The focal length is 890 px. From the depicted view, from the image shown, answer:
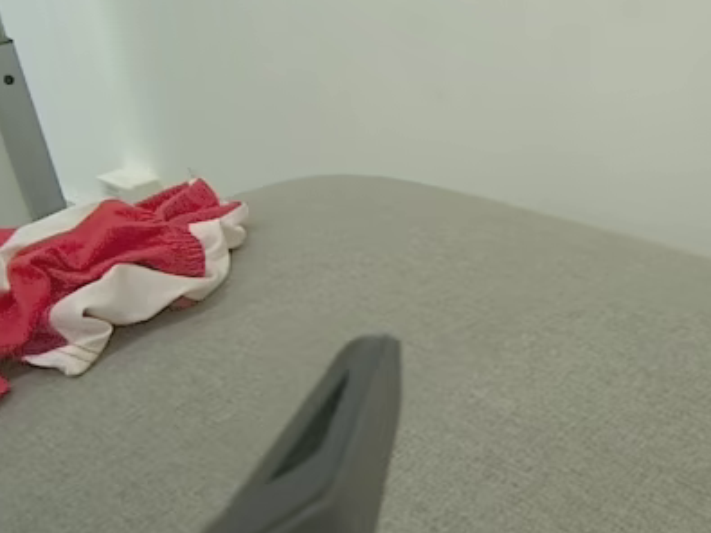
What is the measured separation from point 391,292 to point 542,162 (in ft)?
1.178

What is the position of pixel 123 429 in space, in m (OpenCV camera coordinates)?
(-0.090, 0.066, 0.387)

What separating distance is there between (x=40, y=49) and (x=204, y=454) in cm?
100.9

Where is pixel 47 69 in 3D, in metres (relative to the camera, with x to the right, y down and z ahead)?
(-0.370, -0.244, 1.264)

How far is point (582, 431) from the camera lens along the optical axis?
31.9cm

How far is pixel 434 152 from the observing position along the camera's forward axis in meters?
0.873

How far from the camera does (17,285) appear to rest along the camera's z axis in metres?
0.457

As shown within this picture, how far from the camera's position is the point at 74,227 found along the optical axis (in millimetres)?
476

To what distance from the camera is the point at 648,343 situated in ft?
1.222

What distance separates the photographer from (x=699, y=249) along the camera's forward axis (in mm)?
668

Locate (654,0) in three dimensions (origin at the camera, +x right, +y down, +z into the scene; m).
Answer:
(0.217, -0.199, 0.633)

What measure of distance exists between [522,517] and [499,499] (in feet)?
0.042

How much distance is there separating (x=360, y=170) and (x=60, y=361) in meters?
0.573

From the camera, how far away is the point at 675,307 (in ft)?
1.315

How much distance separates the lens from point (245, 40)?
1048 millimetres

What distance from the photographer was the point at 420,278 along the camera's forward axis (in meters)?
0.471

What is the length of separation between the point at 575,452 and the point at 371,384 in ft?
0.738

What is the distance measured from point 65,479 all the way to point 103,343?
3.59 inches
